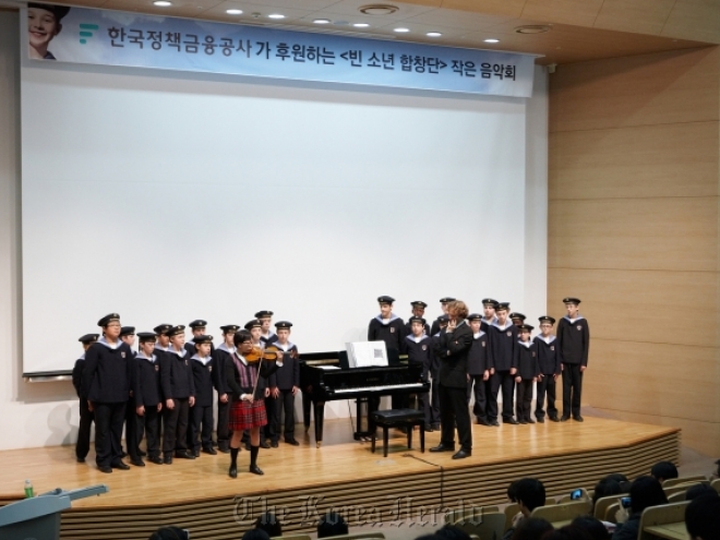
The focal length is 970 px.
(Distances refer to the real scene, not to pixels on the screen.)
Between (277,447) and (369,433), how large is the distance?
3.13 feet

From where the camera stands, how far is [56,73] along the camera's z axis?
9.44m

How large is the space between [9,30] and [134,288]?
9.14 ft

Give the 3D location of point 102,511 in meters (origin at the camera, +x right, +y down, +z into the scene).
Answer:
(-1.94, 1.82, 7.30)

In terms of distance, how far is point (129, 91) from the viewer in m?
9.85

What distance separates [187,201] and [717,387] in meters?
6.22

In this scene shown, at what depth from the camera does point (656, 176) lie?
11398mm

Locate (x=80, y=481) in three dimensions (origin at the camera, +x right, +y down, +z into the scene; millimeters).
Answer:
(-2331, 1763, 8081)

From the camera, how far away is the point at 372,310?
11180mm

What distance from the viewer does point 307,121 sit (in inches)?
423

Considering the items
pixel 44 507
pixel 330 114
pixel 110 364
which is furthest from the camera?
pixel 330 114

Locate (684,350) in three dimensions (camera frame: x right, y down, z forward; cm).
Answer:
(372, 93, 1114)

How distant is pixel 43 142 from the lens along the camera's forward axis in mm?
9423

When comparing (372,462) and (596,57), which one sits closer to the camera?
(372,462)

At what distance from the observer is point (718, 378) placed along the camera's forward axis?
1091 cm

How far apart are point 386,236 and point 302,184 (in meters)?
1.20

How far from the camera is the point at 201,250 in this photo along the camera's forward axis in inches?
403

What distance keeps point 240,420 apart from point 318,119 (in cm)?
396

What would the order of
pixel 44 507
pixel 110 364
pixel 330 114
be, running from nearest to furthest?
pixel 44 507 → pixel 110 364 → pixel 330 114

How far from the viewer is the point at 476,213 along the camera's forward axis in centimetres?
1175

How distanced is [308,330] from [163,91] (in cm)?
302

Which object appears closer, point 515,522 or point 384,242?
point 515,522

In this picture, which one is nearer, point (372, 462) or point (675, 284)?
point (372, 462)
